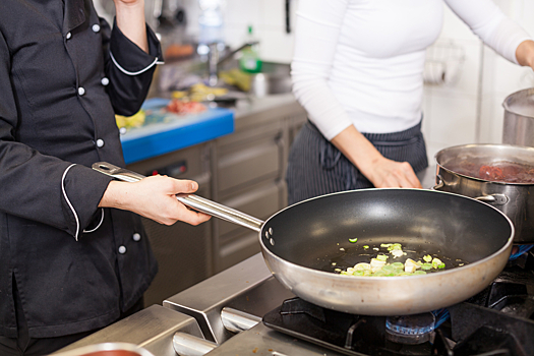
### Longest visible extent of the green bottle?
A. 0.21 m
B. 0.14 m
A. 0.21 m

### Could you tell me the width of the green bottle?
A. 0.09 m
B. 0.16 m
A. 0.09 m

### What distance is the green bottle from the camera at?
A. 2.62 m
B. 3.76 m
B. 3.76 m

